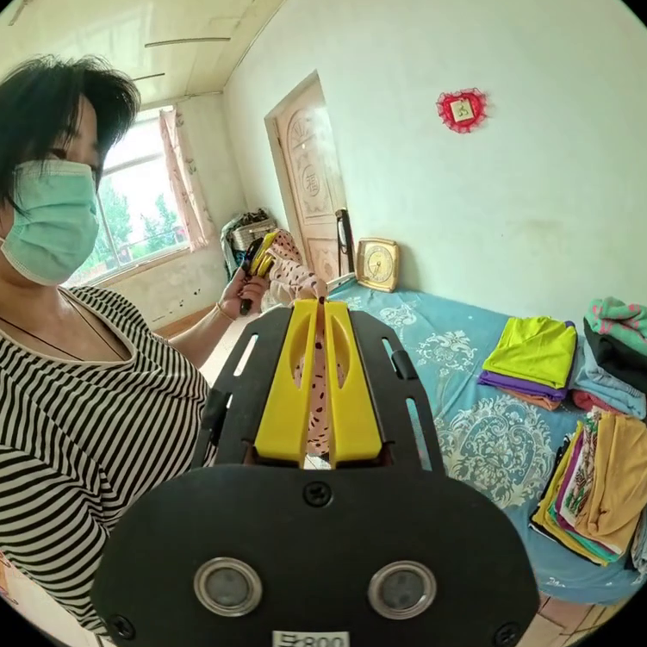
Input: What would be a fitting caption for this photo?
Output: Handling spotted fabric with grippers beside a bed of folded clothes.
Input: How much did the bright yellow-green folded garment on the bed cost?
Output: The photo doesn't show its price, so I can't tell.
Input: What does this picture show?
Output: A person in a face mask and a black-and-white striped top holds a yellow and black gripper gripping pink spotted fabric, beside a blue patterned bed with stacks of folded clothes, in a room with a window and a wooden door.
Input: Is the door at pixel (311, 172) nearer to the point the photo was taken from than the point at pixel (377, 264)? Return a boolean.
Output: false
